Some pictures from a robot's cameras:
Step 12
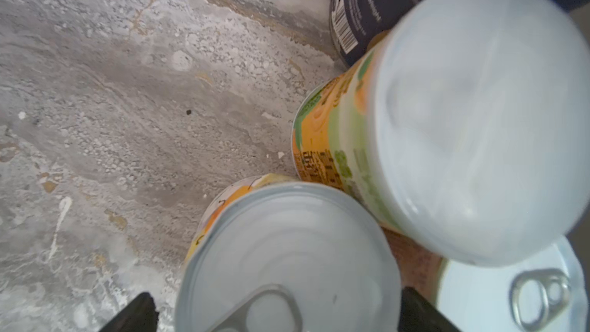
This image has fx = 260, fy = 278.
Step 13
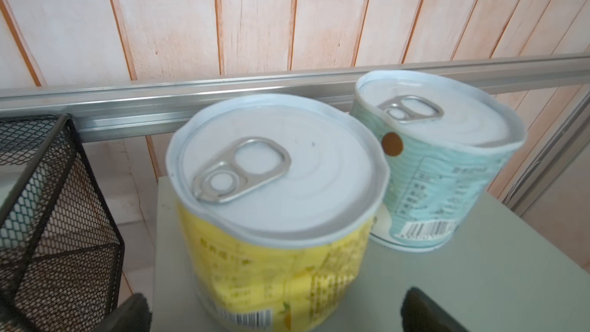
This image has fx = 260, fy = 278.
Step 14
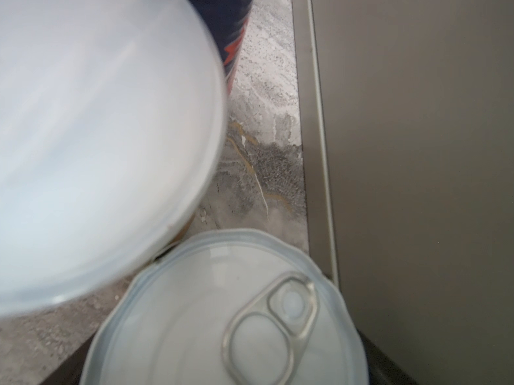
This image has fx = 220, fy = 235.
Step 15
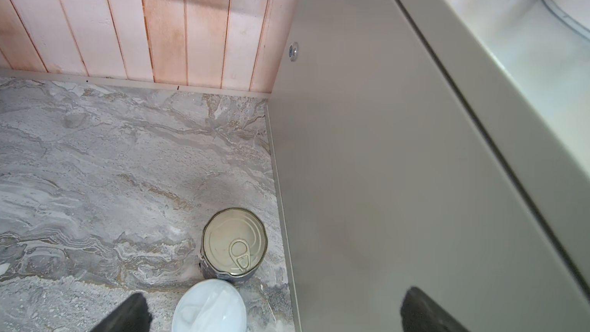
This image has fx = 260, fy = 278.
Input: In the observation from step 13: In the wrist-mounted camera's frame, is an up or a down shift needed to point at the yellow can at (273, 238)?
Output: up
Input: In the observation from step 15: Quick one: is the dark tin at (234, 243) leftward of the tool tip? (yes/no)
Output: yes
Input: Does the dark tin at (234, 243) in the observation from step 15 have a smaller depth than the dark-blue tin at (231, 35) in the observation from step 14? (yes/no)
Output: no
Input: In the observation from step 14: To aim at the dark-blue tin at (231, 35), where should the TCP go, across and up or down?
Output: right: 0.4 cm and up: 10.1 cm
